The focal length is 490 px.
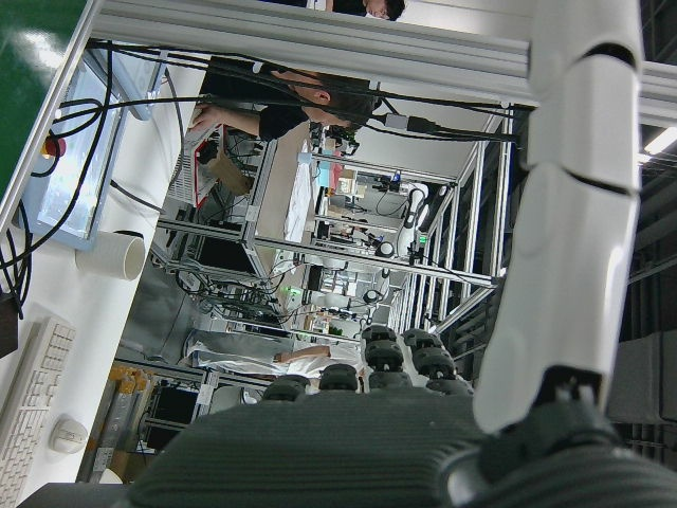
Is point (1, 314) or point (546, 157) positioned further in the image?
point (1, 314)

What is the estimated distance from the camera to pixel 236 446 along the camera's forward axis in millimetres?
107

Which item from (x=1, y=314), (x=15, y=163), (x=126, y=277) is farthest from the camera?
(x=126, y=277)

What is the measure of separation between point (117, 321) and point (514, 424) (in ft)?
3.667

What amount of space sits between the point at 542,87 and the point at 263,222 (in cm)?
236.6

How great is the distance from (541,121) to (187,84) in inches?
49.34

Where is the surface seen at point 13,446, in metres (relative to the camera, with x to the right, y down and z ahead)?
(-0.506, 0.293, 0.755)

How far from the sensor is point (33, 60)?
0.314 meters

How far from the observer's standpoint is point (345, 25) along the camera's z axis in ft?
1.700

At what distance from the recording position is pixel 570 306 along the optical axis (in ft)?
0.294

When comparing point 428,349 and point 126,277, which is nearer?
point 428,349

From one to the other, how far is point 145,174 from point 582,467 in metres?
1.147

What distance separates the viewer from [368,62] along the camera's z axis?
20.29 inches

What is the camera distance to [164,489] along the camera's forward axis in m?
0.097

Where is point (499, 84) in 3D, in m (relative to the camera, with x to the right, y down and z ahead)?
(0.167, -0.181, 0.514)

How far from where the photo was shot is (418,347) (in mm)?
233

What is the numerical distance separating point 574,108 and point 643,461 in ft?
0.217

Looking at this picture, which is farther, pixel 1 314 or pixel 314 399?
pixel 1 314

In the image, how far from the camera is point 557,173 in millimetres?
96

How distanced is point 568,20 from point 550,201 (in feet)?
0.130

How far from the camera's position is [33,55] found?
12.32 inches

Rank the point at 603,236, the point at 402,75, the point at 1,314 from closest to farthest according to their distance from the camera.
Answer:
the point at 603,236
the point at 402,75
the point at 1,314

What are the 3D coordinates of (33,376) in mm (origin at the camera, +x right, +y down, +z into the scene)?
(-489, 189, 779)
